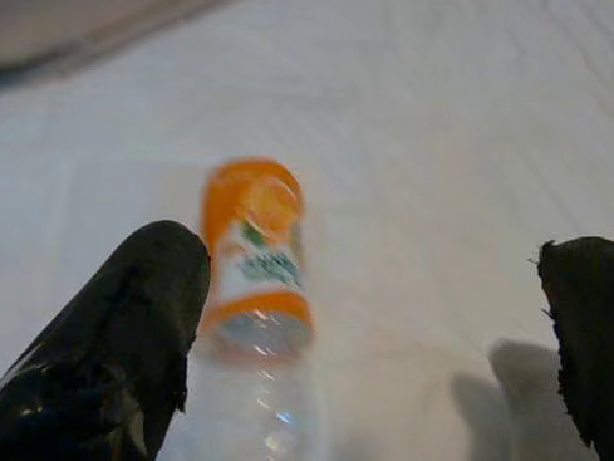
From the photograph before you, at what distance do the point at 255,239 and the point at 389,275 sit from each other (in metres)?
0.102

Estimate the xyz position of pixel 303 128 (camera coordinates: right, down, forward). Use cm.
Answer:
(-0.3, -7.7, 38.5)

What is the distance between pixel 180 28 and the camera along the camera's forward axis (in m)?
0.427

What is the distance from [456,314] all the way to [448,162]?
14.1 cm

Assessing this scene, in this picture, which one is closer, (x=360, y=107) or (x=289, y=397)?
(x=289, y=397)

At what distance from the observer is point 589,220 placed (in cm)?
39.7

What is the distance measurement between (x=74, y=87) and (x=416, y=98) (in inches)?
10.81

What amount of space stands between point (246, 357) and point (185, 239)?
0.166 metres

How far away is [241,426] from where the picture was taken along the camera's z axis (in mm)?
241

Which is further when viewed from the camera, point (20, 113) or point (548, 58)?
point (548, 58)

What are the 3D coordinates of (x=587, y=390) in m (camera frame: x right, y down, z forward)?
(0.046, 0.026, 0.082)

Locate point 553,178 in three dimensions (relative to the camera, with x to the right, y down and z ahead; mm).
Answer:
(210, -43, 419)

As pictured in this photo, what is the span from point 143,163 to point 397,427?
21.8cm

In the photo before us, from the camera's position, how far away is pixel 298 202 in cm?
28.5

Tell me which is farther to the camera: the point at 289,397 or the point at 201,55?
the point at 201,55

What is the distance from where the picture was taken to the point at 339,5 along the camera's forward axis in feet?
1.700

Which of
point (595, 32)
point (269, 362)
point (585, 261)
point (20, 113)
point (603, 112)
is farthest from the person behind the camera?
point (595, 32)

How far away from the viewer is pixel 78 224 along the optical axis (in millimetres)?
293

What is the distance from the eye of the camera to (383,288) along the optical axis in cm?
30.9

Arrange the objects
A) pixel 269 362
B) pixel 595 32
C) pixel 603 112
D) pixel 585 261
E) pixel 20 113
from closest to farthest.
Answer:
pixel 585 261 → pixel 269 362 → pixel 20 113 → pixel 603 112 → pixel 595 32

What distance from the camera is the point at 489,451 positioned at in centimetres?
25.9

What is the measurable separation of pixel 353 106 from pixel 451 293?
0.596ft

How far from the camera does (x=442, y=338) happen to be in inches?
11.64
